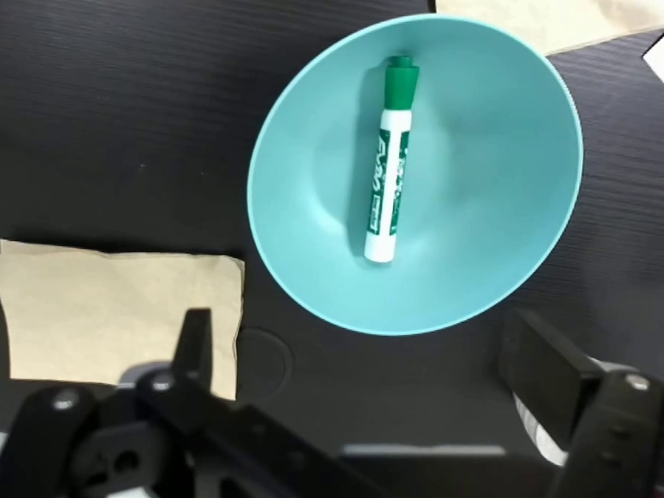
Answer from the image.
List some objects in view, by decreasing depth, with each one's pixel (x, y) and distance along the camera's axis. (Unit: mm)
1. light blue bowl: [492, 181]; 328 mm
2. green marker: [401, 74]; 285 mm

